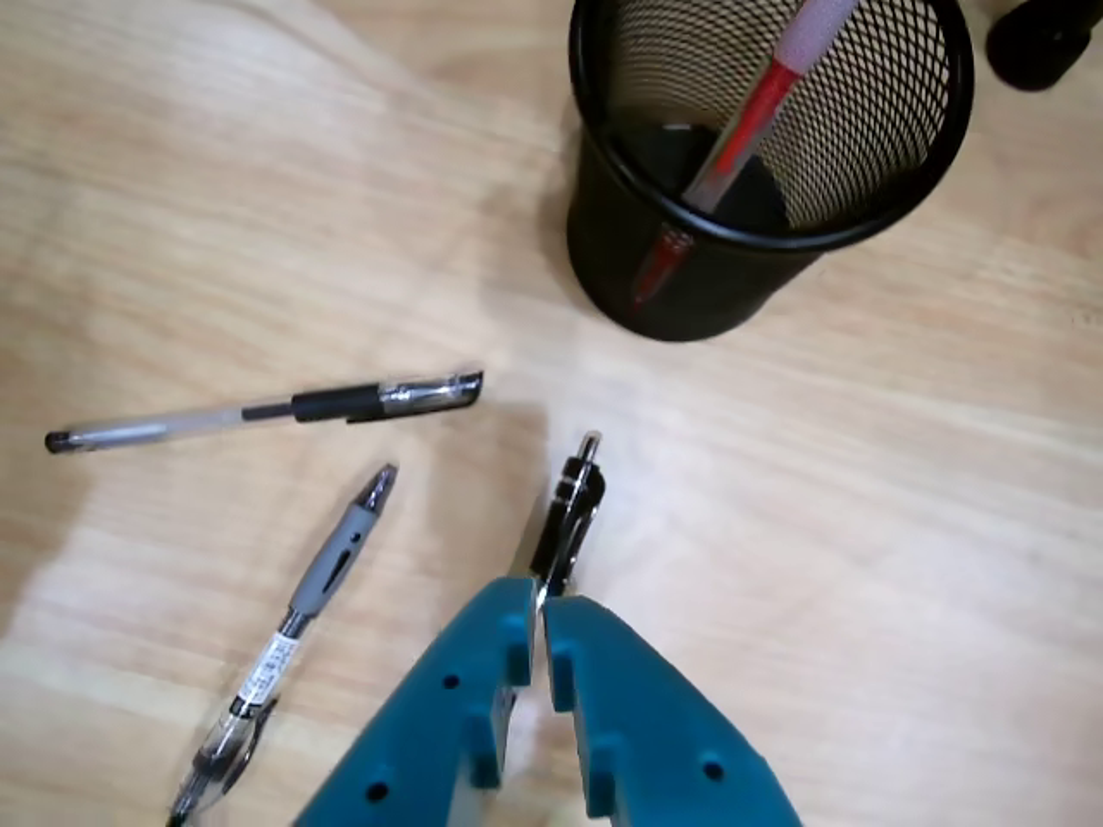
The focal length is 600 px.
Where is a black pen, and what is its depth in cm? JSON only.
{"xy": [381, 400], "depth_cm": 23.4}
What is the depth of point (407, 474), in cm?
23.9
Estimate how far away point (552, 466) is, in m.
0.238
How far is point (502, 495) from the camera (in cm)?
23.7
